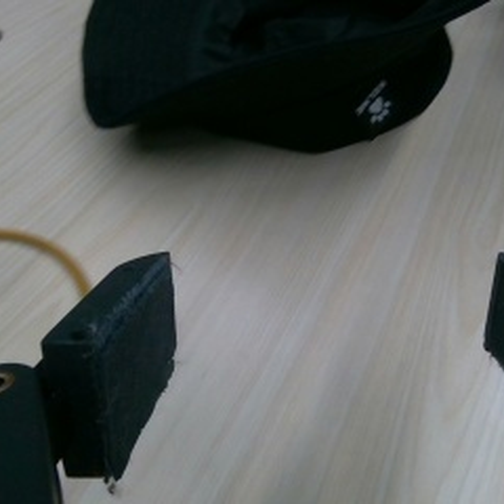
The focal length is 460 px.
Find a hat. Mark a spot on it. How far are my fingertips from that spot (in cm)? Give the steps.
Where the fingertips would meet: pixel (330, 282), depth ≈ 11.4 cm
Hat: pixel (292, 74), depth ≈ 24.8 cm
Forward = object depth - fingertip depth = 24.8 - 11.4 = 13.4 cm
Right of the fingertips ≈ -0.9 cm
Down from the fingertips ≈ -10.4 cm
Straight-line distance = sqrt(forward^2 + right^2 + down^2) = sqrt(13.4^2 + (-0.9)^2 + (-10.4)^2) = 17.0 cm
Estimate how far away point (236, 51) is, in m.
0.341
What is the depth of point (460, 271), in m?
0.232
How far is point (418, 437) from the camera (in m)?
0.184
